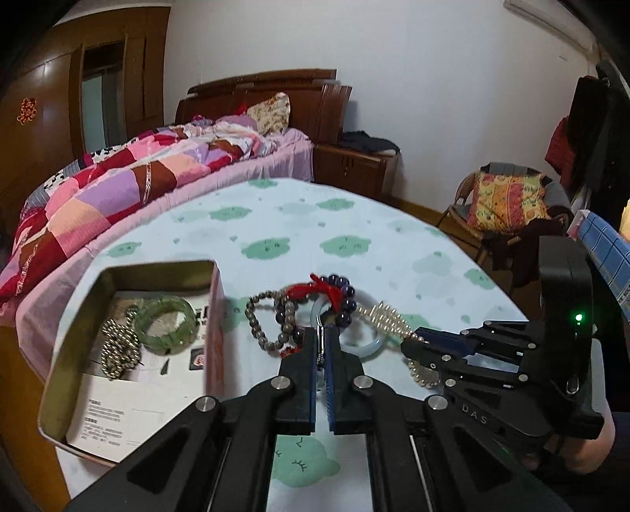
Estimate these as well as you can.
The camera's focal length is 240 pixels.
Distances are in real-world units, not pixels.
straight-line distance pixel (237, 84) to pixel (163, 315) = 2360 mm
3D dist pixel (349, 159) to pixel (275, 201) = 1236 mm
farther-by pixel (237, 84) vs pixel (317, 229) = 1305 mm
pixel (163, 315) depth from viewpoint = 209 mm
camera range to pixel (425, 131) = 1417 mm
